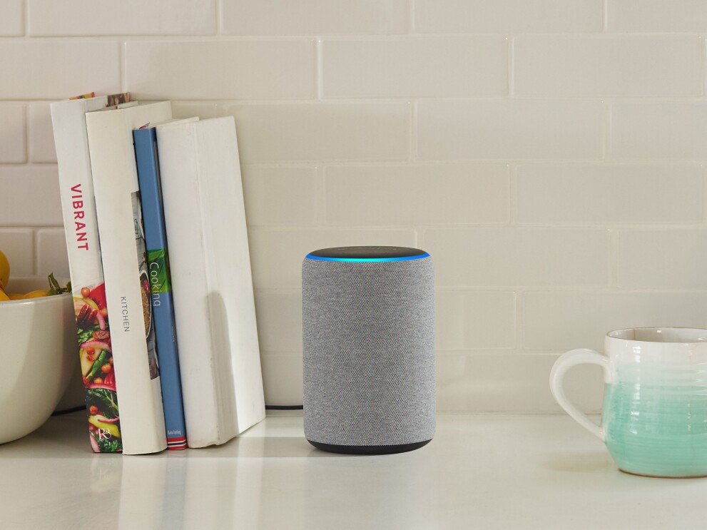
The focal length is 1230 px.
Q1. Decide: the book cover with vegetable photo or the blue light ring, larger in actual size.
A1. the book cover with vegetable photo

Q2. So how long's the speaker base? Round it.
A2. roughly 4 inches

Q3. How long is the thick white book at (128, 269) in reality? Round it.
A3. roughly 10 inches

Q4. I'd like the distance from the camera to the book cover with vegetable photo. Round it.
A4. roughly 36 inches

